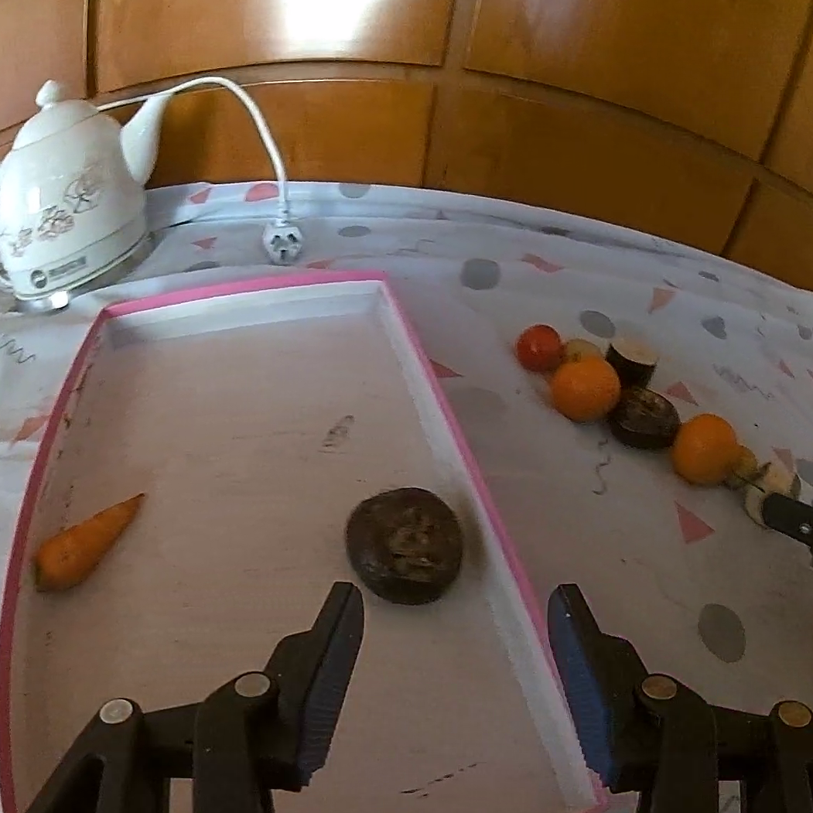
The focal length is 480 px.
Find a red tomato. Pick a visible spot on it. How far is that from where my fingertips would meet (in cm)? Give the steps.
Where the fingertips would meet: at (450, 591), depth ≈ 13.1 cm
Red tomato: at (541, 349), depth ≈ 27.8 cm
Ahead = object depth - fingertip depth = 27.8 - 13.1 = 14.7 cm
Right of the fingertips ≈ 5.4 cm
Down from the fingertips ≈ -10.6 cm
Distance = √(ahead² + right² + down²) = √(14.7² + 5.4² + (-10.6)²) = 18.9 cm
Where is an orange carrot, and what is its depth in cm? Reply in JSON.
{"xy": [68, 555], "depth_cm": 13.6}
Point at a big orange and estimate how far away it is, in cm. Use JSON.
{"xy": [704, 450], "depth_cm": 23.0}
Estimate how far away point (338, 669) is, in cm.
9.1
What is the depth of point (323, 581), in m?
0.171
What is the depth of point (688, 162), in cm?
40.7
